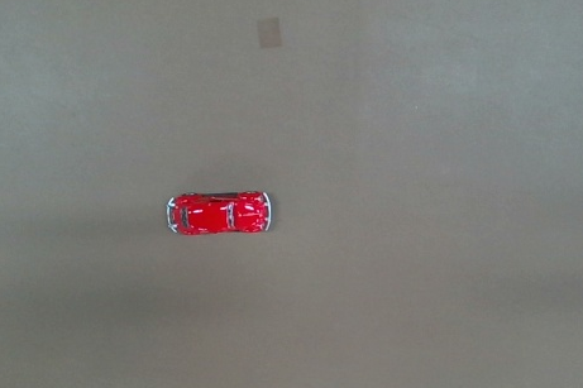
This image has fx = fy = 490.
Query: Hey, how wide's the car? Round it. Tell me briefly.
Result: 4 cm or so.
Query: Along whichever side is longest, how long is the car? Round it. Tell me briefly.
Result: 12 cm or so.
Query: From the camera, how far is the car? Round it. Tell me briefly.
Result: Estimated at 54 cm.
